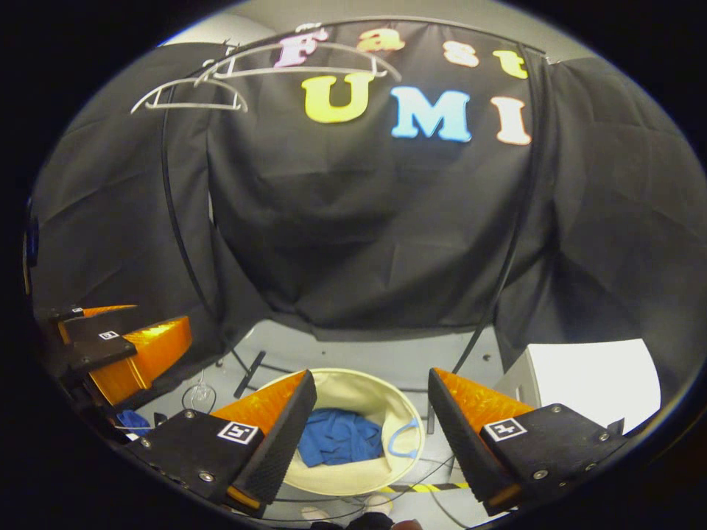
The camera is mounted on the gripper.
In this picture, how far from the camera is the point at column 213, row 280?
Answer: Roughly 1019 mm.
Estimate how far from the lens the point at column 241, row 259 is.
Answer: Roughly 1165 mm.
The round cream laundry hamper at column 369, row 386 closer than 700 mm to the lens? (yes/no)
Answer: Yes.
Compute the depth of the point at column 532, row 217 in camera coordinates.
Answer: Roughly 856 mm.
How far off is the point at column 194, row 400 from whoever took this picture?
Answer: Roughly 735 mm.
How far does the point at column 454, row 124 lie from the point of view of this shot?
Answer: Roughly 782 mm.
